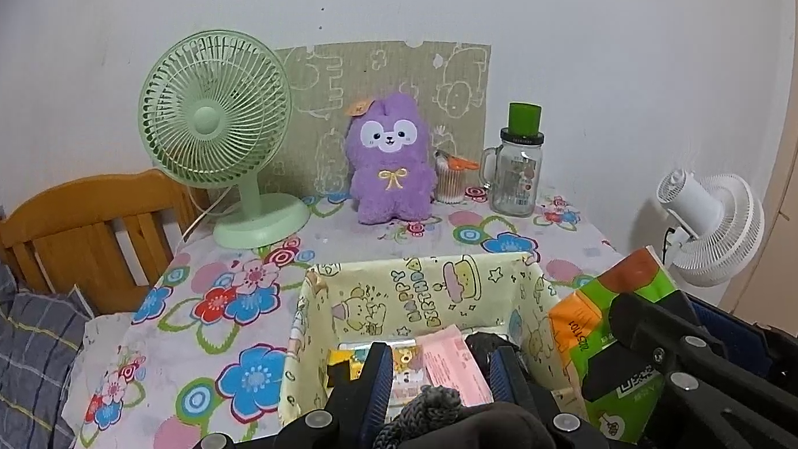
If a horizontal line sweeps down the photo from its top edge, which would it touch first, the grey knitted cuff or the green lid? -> The green lid
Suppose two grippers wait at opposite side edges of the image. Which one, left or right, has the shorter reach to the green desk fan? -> Left
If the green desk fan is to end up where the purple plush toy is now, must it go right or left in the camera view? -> Right
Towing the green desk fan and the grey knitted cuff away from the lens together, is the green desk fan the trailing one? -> No
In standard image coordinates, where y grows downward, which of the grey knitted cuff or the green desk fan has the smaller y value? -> The green desk fan
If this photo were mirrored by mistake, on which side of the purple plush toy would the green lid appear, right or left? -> Left
